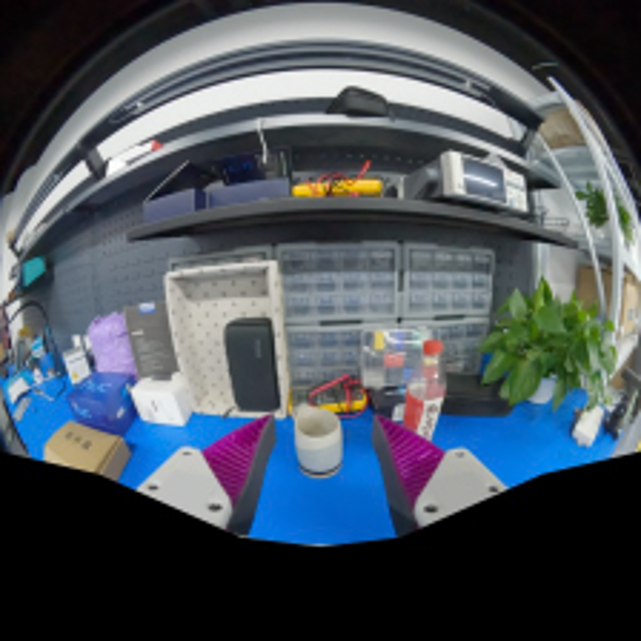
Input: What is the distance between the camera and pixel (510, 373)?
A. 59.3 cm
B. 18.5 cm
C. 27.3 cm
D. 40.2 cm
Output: D
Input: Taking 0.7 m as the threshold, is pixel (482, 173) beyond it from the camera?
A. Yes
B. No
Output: B
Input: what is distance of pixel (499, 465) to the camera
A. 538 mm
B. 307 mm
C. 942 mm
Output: B
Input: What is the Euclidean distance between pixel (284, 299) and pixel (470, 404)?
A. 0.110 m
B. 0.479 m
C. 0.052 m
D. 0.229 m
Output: B
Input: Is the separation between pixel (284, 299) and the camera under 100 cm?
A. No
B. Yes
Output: B
